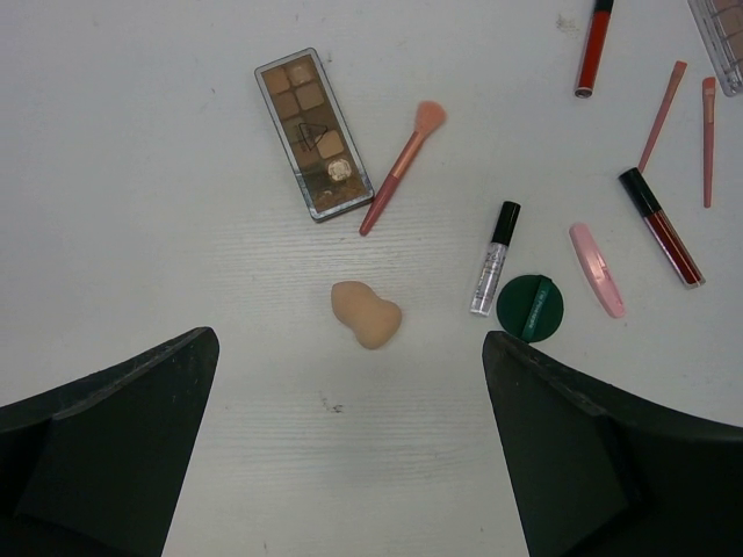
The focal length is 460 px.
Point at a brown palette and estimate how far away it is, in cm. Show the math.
Position in the image: (331, 176)
Edge pixels: (282, 58), (345, 210)
Apparent size = sqrt((345 - 282)**2 + (210 - 58)**2) = 165 px
True size ~ 13.1 cm
Distance from the camera = focal length * true size / apparent size = 460 * 13.1 / 165 = 36.5 cm
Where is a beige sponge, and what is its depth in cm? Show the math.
Position in the image: (369, 316)
Edge pixels: (341, 282), (390, 337)
Apparent size = sqrt((390 - 341)**2 + (337 - 282)**2) = 74 px
True size ~ 5.4 cm
Distance from the camera = focal length * true size / apparent size = 460 * 5.4 / 74 = 33.6 cm
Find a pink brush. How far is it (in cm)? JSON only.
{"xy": [430, 116], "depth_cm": 35.1}
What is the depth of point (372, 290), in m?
0.334
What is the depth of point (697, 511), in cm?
5.7
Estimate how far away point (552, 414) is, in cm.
9.6
